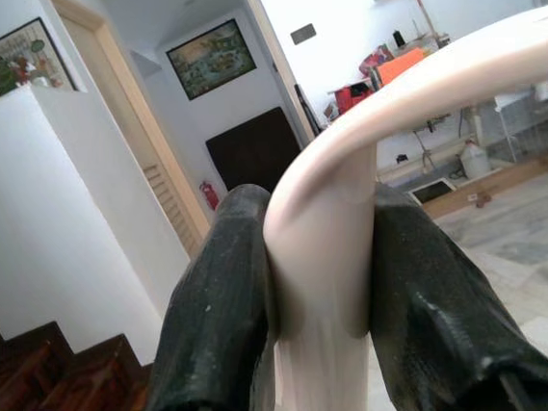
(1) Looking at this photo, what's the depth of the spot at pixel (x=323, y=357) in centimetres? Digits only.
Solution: 8.1
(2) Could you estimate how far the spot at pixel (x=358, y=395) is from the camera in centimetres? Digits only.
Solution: 9.2
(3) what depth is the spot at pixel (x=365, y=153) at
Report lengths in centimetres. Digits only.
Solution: 6.1
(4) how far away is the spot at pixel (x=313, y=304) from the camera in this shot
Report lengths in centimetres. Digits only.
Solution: 7.3
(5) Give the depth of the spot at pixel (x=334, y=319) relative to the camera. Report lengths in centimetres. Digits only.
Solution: 7.8
